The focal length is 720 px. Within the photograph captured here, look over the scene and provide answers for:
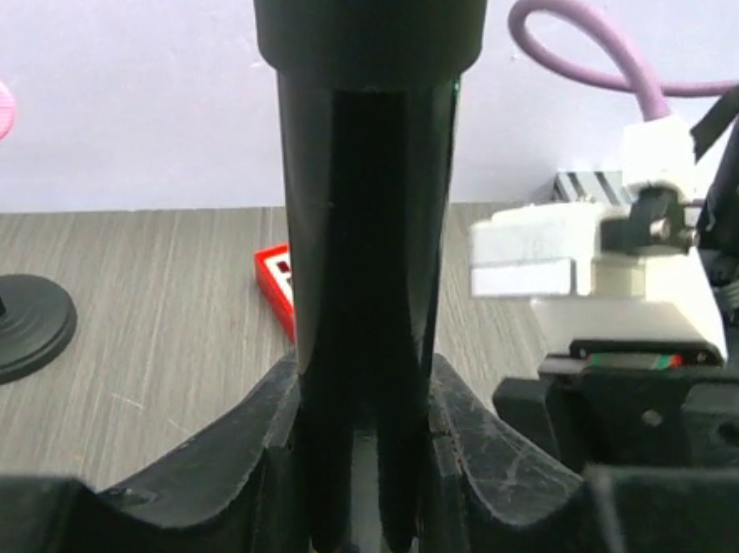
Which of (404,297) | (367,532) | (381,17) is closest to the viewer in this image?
(381,17)

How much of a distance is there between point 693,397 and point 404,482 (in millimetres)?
127

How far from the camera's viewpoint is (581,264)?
0.20 m

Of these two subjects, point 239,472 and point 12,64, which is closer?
point 239,472

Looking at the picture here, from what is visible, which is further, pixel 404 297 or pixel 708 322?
pixel 708 322

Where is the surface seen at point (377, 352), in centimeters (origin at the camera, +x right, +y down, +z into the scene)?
(0.1, 1.0, 9.7)

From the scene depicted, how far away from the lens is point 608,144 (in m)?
0.73

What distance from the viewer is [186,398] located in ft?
1.72

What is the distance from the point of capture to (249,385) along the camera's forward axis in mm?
534

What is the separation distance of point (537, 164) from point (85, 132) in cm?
44.2

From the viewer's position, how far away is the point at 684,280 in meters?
0.20

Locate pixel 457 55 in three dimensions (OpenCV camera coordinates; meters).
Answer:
(0.009, -0.023, 0.076)

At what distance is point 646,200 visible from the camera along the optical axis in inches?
7.82

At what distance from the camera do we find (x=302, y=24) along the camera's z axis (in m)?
0.07

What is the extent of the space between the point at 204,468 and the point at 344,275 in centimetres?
2.8

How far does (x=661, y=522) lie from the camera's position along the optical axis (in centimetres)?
3.3

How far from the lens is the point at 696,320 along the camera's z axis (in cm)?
21.0

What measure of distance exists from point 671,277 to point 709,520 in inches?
7.25

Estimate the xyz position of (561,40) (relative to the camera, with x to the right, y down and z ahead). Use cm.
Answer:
(17.3, -21.2, 64.7)

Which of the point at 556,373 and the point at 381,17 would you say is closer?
the point at 381,17

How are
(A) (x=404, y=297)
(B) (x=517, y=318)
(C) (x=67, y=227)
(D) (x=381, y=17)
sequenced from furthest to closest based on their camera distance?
1. (C) (x=67, y=227)
2. (B) (x=517, y=318)
3. (A) (x=404, y=297)
4. (D) (x=381, y=17)

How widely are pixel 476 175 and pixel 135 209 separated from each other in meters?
0.35

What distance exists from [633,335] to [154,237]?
20.98 inches
